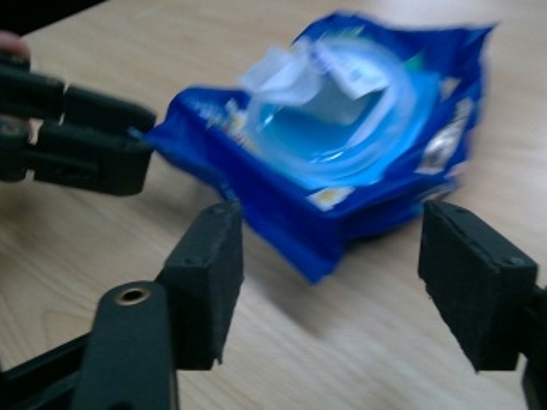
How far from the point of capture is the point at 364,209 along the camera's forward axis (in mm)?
157

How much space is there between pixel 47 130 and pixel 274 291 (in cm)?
11.1

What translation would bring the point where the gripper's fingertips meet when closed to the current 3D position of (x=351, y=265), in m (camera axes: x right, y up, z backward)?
(0.020, -0.022, -0.064)

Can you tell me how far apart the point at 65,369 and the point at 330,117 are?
16.4 cm

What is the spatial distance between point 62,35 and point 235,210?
16.32 inches

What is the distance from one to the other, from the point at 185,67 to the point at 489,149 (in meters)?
0.250

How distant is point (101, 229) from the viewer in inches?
8.28

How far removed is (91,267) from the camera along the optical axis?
0.194 m

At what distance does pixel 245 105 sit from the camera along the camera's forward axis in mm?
212

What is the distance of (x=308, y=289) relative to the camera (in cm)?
16.9

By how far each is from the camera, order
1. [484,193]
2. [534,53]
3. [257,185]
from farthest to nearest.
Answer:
[534,53]
[484,193]
[257,185]

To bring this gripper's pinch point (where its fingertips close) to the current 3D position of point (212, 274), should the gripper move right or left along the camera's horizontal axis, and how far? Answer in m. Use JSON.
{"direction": "left", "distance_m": 0.029}

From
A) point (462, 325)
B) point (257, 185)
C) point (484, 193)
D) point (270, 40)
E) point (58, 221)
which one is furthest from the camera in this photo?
point (270, 40)

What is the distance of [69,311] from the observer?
17.8 cm

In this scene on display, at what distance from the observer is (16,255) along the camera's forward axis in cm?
20.5

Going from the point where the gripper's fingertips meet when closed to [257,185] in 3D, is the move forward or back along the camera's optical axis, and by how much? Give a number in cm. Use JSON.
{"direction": "forward", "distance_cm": 5.5}

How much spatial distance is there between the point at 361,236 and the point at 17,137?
5.82 inches

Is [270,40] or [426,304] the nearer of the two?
[426,304]

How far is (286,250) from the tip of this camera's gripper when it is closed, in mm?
46

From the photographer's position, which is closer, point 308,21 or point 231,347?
point 231,347

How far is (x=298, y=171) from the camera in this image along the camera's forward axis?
187 millimetres

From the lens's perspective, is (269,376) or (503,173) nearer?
(269,376)

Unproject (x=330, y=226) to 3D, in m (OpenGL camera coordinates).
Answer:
(0.023, -0.008, -0.145)

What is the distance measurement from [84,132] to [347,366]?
0.457 feet

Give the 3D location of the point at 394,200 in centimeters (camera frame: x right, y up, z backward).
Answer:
(5.5, 0.2, -16.5)

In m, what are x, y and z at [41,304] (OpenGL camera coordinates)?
(-0.109, -0.047, -0.183)

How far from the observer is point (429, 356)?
0.468 feet
